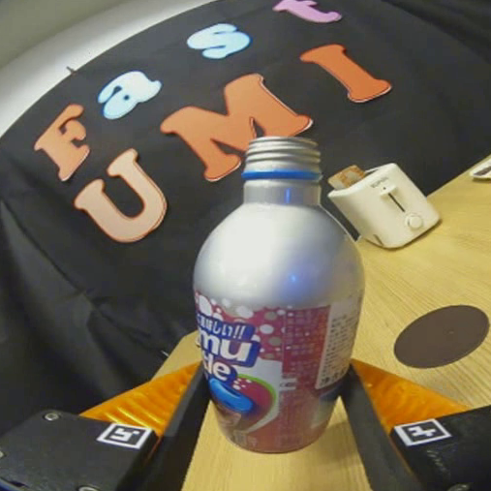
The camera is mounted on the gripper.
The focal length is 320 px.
* **the bottle physical width (metres):** 0.058
* **the bottle distance from viewpoint (metres):** 0.094
